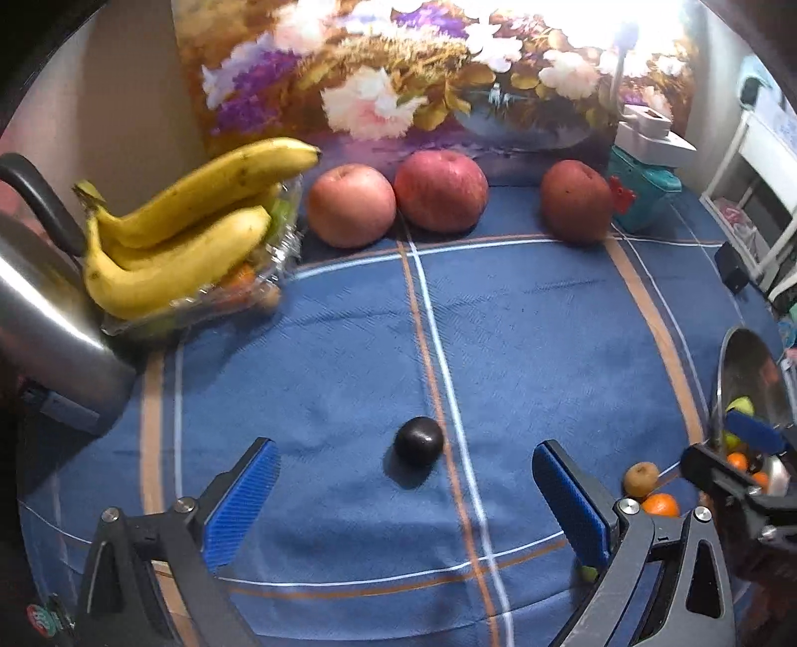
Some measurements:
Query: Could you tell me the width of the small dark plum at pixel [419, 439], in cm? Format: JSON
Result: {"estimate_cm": 2.8}
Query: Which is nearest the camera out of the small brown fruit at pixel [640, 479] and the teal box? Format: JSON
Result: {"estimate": "small brown fruit"}
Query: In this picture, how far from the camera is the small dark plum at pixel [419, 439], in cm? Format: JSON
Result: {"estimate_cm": 15.9}
